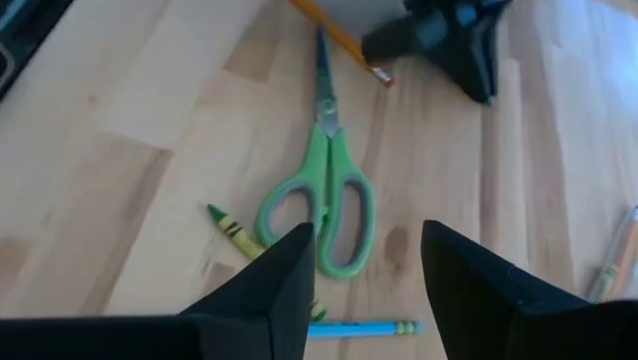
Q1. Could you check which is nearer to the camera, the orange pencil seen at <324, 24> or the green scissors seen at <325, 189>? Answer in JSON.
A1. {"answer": "green scissors"}

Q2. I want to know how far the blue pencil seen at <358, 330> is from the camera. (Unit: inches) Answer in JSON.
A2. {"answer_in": 8.5}

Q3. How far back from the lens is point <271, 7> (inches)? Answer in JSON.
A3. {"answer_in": 11.3}

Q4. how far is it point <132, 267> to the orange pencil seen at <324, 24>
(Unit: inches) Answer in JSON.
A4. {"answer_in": 8.7}

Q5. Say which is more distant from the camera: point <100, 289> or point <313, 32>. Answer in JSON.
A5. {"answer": "point <313, 32>"}

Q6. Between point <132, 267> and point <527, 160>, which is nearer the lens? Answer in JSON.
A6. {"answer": "point <132, 267>"}

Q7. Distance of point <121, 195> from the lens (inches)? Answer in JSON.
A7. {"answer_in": 8.2}

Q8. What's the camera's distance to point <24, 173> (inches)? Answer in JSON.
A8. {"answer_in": 7.9}

